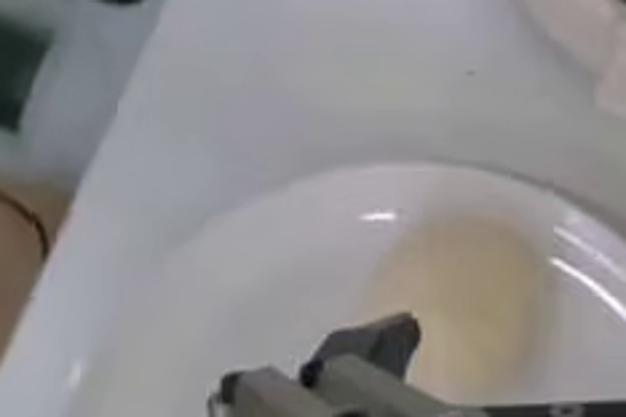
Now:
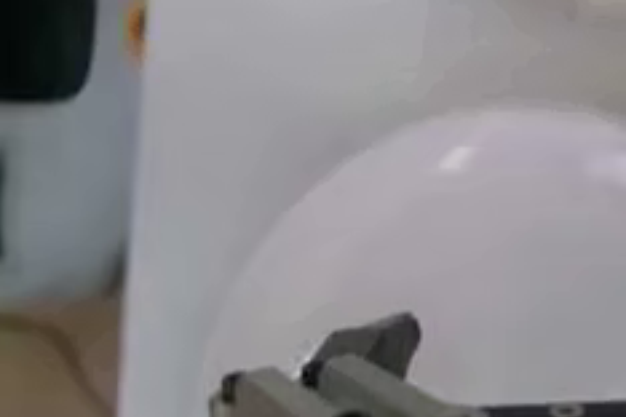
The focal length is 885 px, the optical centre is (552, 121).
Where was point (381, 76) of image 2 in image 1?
[394, 96]
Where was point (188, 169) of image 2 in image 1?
[174, 124]
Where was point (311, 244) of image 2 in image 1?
[262, 241]
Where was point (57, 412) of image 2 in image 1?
[17, 293]
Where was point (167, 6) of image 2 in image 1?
out of view
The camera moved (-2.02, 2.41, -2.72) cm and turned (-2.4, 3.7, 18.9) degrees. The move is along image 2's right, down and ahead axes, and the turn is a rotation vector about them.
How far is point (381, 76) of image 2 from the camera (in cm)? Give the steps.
In image 1: (394, 96)
Lens distortion: small
With the camera's turn undone = (394, 96) rotated by (2.4, -3.7, -18.9) degrees = (329, 122)
Disparity in x = 329 − 381 = -52 px
Pixels from centre = 329 − 552 = -223 px
Depth = (focal length × move right − pixels from centre × move ahead) ÷ disparity = (885 × (-2.02) − (-223) × (-2.72)) ÷ (-52) = (-1787.7 − 606.56) ÷ (-52) = -2394.26 ÷ (-52) = 46.0 cm
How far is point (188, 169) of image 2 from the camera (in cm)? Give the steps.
In image 1: (174, 124)
Lens distortion: small
With the camera's turn undone = (174, 124) rotated by (2.4, -3.7, -18.9) degrees = (122, 222)
Disparity in x = 122 − 188 = -66 px
Pixels from centre = 122 − 552 = -430 px
Depth = (focal length × move right − pixels from centre × move ahead) ÷ disparity = (885 × (-2.02) − (-430) × (-2.72)) ÷ (-66) = (-1787.7 − 1169.6) ÷ (-66) = -2957.3 ÷ (-66) = 44.8 cm
